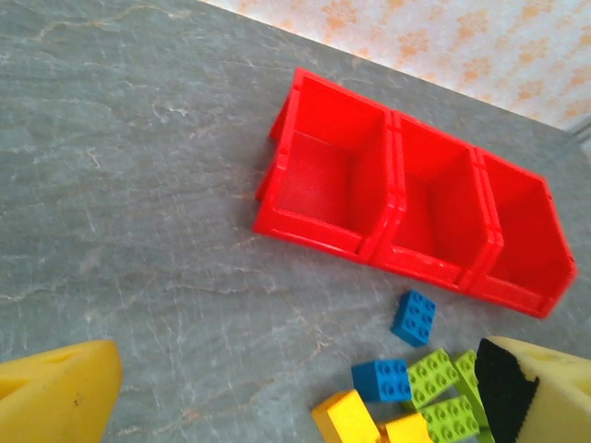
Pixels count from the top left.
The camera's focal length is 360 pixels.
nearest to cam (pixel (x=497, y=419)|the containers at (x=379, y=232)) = pixel (x=497, y=419)
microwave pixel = No microwave in view
